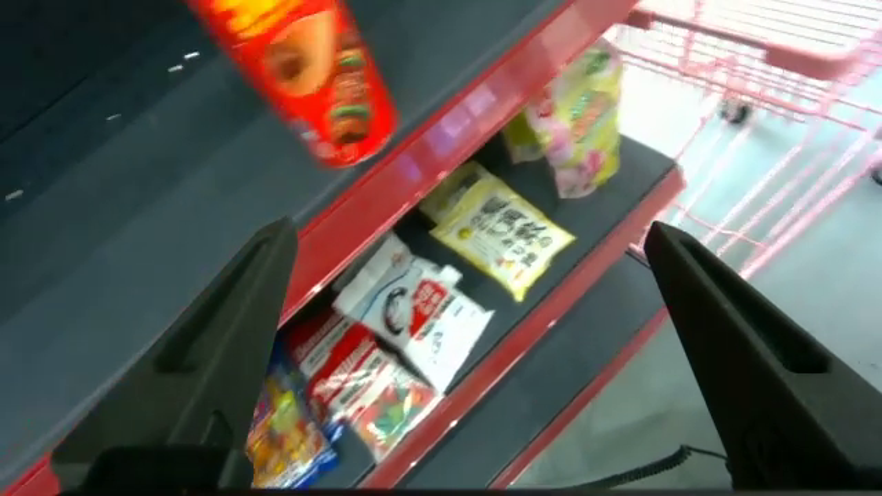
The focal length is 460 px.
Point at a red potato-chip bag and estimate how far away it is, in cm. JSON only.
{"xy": [365, 393], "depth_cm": 65.0}
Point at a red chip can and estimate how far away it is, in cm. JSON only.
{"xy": [292, 43], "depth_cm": 23.6}
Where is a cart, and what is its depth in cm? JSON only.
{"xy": [773, 166], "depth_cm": 117.8}
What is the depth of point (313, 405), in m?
0.68
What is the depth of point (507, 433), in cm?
96.9
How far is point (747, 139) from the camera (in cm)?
122.7
